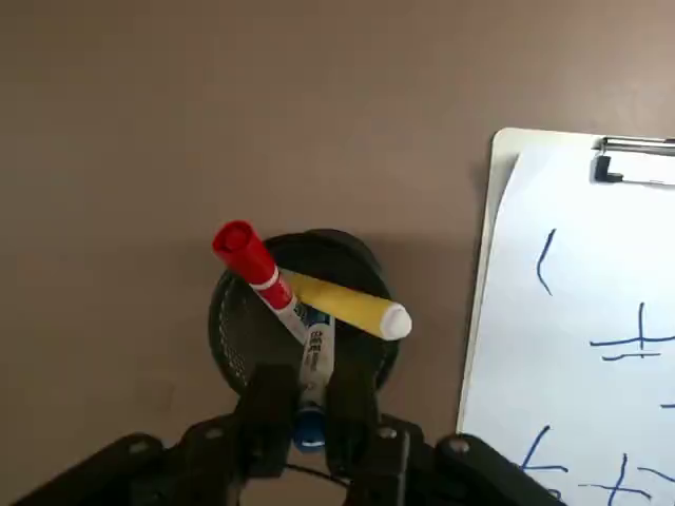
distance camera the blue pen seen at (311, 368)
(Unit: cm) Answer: about 14.9 centimeters
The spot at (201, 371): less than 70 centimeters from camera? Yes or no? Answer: yes
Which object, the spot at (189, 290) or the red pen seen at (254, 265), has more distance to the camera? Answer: the spot at (189, 290)
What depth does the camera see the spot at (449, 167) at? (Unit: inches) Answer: about 10.6 inches
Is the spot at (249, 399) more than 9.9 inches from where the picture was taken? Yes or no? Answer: no
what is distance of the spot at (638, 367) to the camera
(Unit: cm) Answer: about 27.4 centimeters
